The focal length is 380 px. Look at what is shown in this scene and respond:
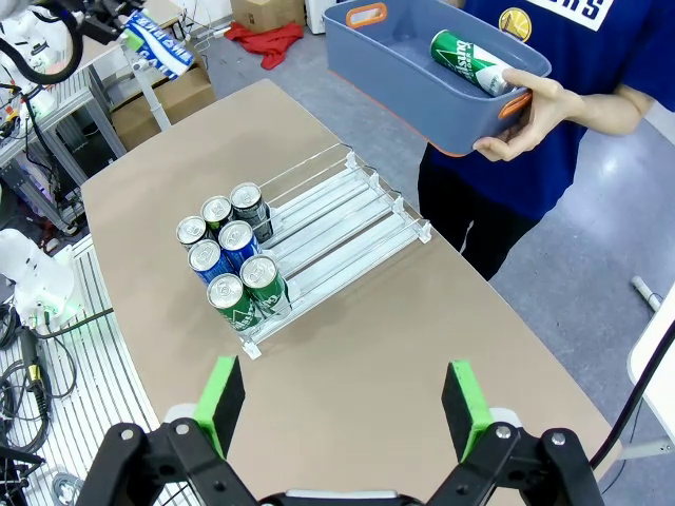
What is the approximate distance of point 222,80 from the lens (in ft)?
8.078

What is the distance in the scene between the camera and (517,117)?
1.428 ft

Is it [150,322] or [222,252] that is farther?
[150,322]

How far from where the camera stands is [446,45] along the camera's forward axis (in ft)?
1.542

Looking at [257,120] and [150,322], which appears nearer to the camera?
[150,322]

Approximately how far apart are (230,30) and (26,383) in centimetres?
309.6

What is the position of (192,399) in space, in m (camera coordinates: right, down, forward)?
(-0.237, 0.224, 0.563)

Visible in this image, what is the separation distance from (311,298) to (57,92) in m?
1.748

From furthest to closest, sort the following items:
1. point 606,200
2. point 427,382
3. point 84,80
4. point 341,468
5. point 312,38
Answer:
1. point 312,38
2. point 606,200
3. point 84,80
4. point 427,382
5. point 341,468

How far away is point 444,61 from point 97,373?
923 mm

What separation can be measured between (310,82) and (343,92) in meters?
0.256

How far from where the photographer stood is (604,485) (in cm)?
110.9

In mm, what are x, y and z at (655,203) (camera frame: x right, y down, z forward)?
(1993, -364, 1758)

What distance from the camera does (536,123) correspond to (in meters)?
0.396

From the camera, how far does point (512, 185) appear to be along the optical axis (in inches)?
27.39

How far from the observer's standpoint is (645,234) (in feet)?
5.469

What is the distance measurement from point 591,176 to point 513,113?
1967 mm

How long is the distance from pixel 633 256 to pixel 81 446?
2420mm

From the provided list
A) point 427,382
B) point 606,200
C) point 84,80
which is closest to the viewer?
point 427,382

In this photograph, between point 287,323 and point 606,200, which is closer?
point 287,323

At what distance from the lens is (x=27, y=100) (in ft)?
3.448

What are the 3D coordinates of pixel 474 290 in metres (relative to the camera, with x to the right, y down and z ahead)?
(0.234, 0.049, 0.621)

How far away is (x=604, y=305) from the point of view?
4.940 feet
